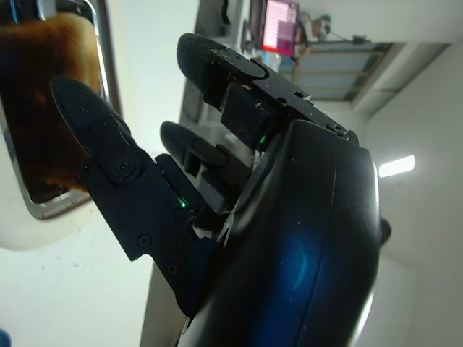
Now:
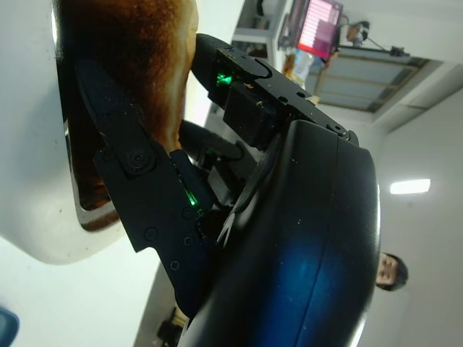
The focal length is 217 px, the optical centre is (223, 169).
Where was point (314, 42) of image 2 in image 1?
[277, 42]
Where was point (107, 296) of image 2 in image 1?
[96, 307]
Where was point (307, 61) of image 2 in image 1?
[275, 61]
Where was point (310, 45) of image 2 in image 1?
[274, 46]
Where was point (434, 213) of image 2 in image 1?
[423, 188]
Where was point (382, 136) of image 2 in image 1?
[363, 123]
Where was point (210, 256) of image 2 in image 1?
on the gripper
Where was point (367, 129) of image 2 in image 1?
[347, 117]
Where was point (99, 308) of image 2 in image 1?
[89, 320]
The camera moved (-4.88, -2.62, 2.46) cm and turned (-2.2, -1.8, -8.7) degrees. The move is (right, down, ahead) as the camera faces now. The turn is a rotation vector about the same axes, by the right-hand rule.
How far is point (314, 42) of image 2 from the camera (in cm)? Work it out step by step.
Same point in image 1: (277, 42)
Lens distortion: small
With the camera's turn undone = (277, 42) rotated by (2.2, 1.8, 8.7) degrees = (306, 40)
Shift in x = 306 - 314 = -8 px, too small to triangulate
Depth by eye ~ 147.6 cm
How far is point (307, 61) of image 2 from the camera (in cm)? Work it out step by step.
Same point in image 1: (275, 61)
Lens distortion: small
With the camera's turn undone = (275, 61) rotated by (2.2, 1.8, 8.7) degrees = (300, 59)
Shift in x = 300 - 307 = -7 px, too small to triangulate
Depth by eye ~ 163.2 cm
